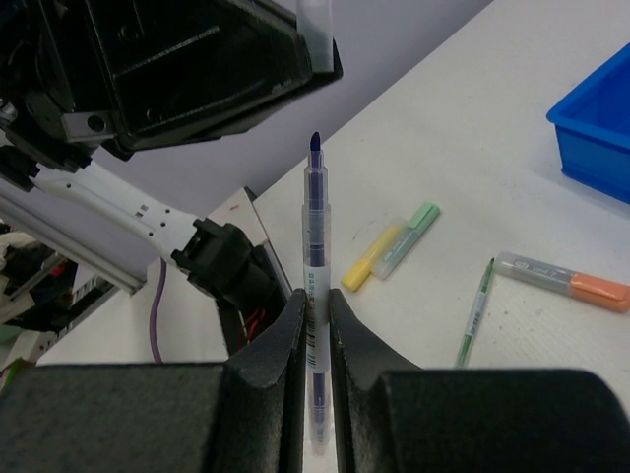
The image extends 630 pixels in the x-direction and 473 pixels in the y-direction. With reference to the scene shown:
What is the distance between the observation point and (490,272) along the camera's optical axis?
1.337ft

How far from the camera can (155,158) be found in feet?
2.27

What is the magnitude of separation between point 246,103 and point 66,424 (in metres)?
0.11

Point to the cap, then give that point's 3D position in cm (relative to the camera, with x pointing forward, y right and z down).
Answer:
(313, 25), at (10.4, -0.3, -5.9)

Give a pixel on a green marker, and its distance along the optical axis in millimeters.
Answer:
[409,232], 485 millimeters

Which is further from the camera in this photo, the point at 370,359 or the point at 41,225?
the point at 41,225

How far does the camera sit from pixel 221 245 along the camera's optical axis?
1.548ft

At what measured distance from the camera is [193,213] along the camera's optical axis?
77.9cm

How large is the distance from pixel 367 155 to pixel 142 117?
533mm

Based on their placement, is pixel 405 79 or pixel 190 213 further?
pixel 190 213

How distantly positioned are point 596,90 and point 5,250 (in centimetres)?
164.6

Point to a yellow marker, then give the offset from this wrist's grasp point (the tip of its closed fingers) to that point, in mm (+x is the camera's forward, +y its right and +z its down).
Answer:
(366, 264), offset (339, 56, 10)

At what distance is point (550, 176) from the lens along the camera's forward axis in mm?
435

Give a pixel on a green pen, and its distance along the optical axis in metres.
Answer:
[475, 313], 0.388 metres

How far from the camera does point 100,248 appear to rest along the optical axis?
745 millimetres

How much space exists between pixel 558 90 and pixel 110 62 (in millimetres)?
551

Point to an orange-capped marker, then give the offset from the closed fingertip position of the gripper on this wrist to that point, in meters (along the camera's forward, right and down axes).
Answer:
[561, 278], offset (0.204, 0.221, 0.015)

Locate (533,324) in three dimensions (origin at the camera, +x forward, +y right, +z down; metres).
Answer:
(0.357, 0.196, 0.076)

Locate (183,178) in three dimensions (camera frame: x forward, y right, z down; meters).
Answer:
(0.735, -0.265, -0.121)

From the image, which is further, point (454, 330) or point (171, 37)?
point (454, 330)

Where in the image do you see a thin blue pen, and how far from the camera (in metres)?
(315,227), 0.133 metres

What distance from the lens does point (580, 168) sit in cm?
39.9

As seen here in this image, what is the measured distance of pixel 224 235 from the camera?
480mm
